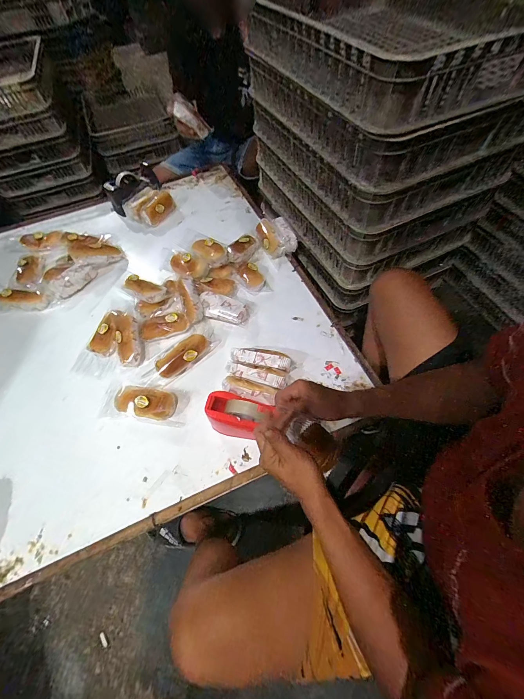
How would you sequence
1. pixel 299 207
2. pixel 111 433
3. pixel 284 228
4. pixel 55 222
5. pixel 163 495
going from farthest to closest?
pixel 55 222 → pixel 284 228 → pixel 299 207 → pixel 111 433 → pixel 163 495

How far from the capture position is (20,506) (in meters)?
0.626

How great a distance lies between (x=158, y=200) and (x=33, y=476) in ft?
3.117

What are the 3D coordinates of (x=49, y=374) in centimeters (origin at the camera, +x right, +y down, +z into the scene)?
(-57.9, 6.8, 77.3)

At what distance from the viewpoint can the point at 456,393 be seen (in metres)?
0.425

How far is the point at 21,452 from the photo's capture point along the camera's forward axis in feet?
2.212

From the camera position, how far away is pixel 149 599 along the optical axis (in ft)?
2.552

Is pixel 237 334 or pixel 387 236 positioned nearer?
pixel 387 236

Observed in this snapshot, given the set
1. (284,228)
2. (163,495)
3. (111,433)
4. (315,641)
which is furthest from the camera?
(284,228)

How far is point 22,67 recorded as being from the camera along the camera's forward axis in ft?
3.737

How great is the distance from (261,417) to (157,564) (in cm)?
61.4

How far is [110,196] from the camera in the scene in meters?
1.120

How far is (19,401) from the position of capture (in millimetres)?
745

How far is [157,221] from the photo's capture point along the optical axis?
1090 millimetres

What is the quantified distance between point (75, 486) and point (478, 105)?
1078 mm

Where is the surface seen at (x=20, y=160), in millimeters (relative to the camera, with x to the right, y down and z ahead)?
(-1143, -895, 1338)

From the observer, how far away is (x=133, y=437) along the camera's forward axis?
0.674m

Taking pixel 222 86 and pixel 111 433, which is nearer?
pixel 111 433

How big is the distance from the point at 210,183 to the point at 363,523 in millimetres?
1303

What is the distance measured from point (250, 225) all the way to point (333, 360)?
1.904ft

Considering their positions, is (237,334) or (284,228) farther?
(284,228)

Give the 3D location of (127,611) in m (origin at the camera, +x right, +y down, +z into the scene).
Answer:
(-0.363, 0.705, 0.761)

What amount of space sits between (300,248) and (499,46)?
539 mm
